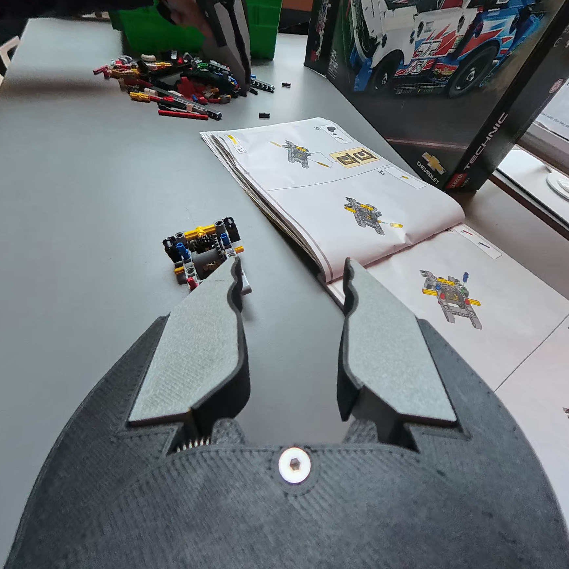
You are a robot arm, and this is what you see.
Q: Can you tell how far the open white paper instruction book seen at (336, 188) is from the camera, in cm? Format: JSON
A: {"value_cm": 29.4}
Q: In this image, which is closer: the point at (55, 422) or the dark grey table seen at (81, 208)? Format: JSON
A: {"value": "point at (55, 422)"}
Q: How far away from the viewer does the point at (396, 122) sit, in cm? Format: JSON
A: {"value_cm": 36.7}
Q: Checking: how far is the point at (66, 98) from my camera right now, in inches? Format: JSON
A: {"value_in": 14.0}
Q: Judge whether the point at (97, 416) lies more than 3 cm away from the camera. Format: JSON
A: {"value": true}
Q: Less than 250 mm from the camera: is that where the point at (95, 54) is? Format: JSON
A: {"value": false}
